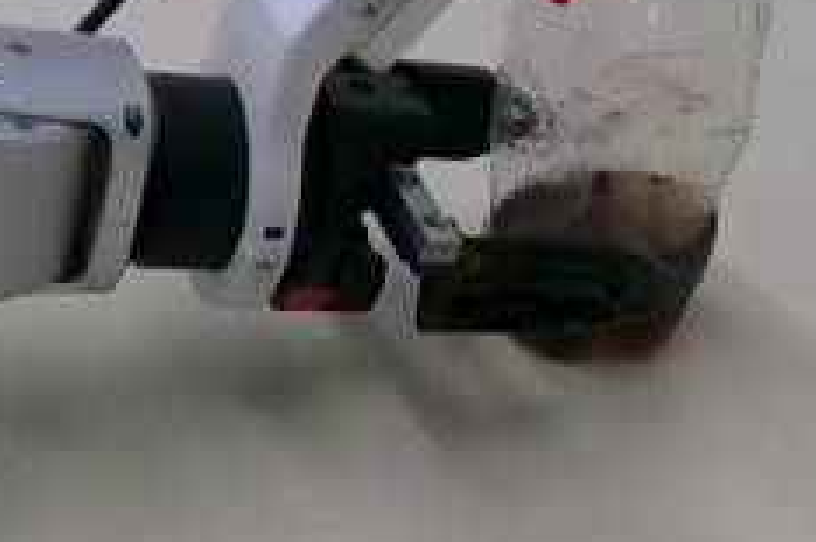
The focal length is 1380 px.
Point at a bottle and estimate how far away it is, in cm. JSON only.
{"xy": [642, 19], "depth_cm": 33.3}
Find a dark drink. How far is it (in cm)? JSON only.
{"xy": [649, 211], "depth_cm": 35.8}
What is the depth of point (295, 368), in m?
0.388
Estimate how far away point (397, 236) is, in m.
0.346
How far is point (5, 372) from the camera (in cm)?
38.0
